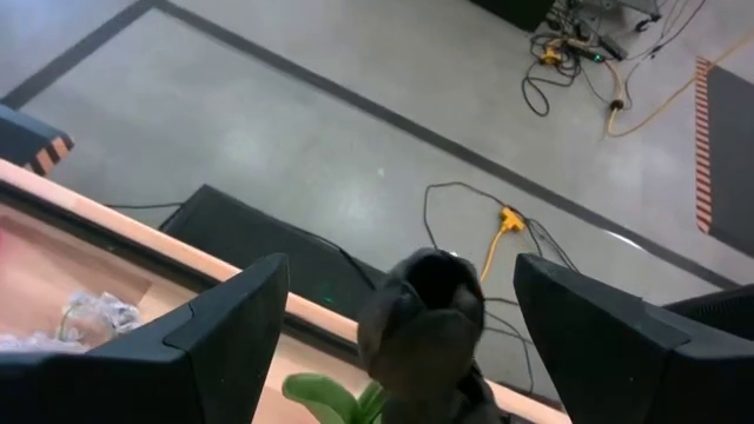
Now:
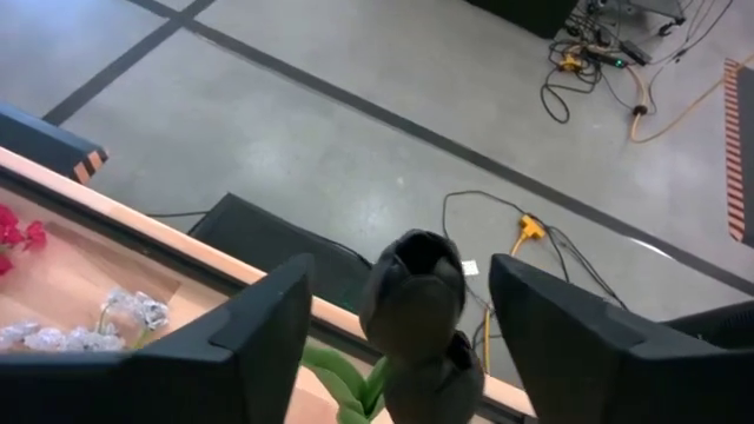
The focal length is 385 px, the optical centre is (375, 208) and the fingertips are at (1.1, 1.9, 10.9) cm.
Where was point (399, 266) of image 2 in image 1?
[411, 296]
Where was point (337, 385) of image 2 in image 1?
[329, 416]
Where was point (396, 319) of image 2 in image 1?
[406, 357]
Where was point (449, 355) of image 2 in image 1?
[459, 387]
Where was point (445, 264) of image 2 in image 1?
[465, 293]
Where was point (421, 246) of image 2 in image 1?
[435, 271]
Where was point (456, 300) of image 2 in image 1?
[476, 331]
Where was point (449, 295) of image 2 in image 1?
[470, 328]
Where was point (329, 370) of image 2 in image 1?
[321, 402]
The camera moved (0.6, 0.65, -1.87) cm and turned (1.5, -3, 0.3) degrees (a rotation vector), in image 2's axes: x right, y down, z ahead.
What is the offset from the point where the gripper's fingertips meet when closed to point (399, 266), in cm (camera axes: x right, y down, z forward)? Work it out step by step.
Same point in image 1: (411, 296)
Lens distortion: small
Without the rotation = (411, 296) rotated by (-1.5, 3, -0.3) degrees = (432, 307)
Parallax in y = 307 - 266 = 41 px
Pixels from centre = 307 - 208 = 99 px
Depth = (focal length * move down - pixels from centre * move ahead) / parallax = (385 * 0.65 - 99 * (-1.87)) / 41 = (250.25 - (-185.13)) / 41 = 435.38 / 41 = 10.6 cm
Right of the camera = (x - centre x) * depth / focal length = (399 - 375) * 10.6 / 385 = 0.7 cm
Down from the camera = (y - centre y) * depth / focal length = (266 - 208) * 10.6 / 385 = 1.6 cm
From the fingertips = (right, down, depth) - fingertips = (0.7, 1.6, 10.6) - (1.1, 1.9, 10.9) = (-0.4, -0.3, -0.3) cm
Is that point where the fingertips would close? yes
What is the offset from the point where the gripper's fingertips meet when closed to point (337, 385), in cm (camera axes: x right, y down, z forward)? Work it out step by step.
Same point in image 1: (329, 416)
Lens distortion: small
Without the rotation = (329, 416) rotated by (-1.5, 3, -0.3) degrees = (350, 428)
Parallax in y = 428 - 385 = 43 px
Pixels from centre = 428 - 208 = 220 px
Depth = (focal length * move down - pixels from centre * move ahead) / parallax = (385 * 0.65 - 220 * (-1.87)) / 43 = (250.25 - (-411.4)) / 43 = 661.65 / 43 = 15.4 cm
Right of the camera = (x - centre x) * depth / focal length = (337 - 375) * 15.4 / 385 = -1.5 cm
Down from the camera = (y - centre y) * depth / focal length = (385 - 208) * 15.4 / 385 = 7.1 cm
From the fingertips = (right, down, depth) - fingertips = (-1.5, 7.1, 15.4) - (1.1, 1.9, 10.9) = (-2.6, 5.2, 4.5) cm
Is that point where the fingertips would close? no
